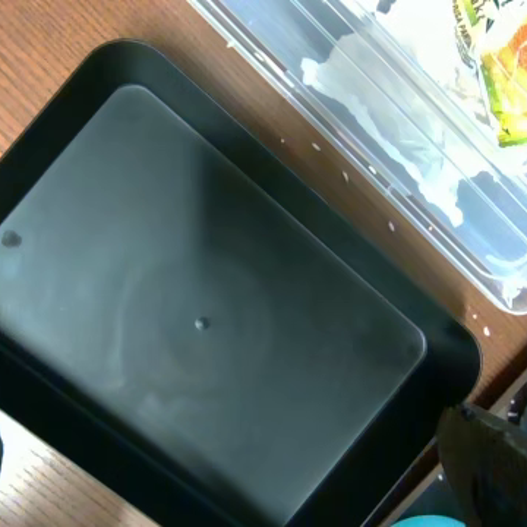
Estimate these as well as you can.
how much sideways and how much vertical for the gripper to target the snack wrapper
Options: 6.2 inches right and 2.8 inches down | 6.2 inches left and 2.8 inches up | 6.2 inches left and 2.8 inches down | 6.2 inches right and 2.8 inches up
6.2 inches right and 2.8 inches up

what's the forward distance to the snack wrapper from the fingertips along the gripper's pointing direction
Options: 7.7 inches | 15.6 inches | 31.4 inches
7.7 inches

